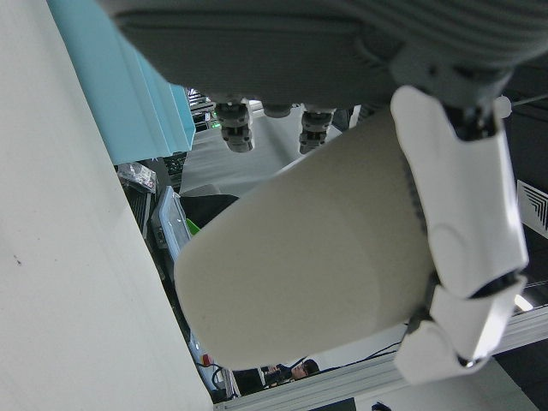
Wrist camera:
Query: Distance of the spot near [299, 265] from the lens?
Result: 11.3 centimeters
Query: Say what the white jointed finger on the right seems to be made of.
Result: It seems to be made of smooth, hard plastic.
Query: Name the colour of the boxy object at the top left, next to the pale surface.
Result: It is light blue.
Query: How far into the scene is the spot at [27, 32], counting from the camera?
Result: 43.8 centimeters
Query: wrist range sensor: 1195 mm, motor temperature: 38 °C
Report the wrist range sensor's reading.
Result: The wrist range sensor reads 1195 mm.
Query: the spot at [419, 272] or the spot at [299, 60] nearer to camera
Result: the spot at [299, 60]
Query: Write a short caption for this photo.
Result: A robot hand beside a pale work surface
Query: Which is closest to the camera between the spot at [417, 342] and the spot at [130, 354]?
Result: the spot at [417, 342]
